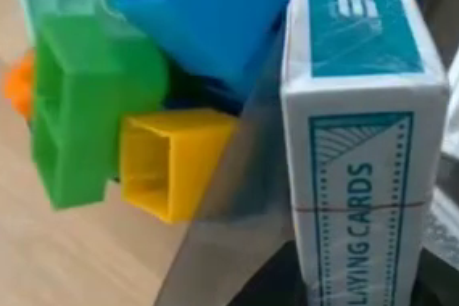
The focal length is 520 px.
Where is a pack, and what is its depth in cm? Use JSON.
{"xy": [355, 301], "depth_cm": 8.2}
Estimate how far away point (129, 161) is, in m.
0.185
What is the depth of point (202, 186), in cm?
18.1
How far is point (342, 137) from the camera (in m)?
0.060
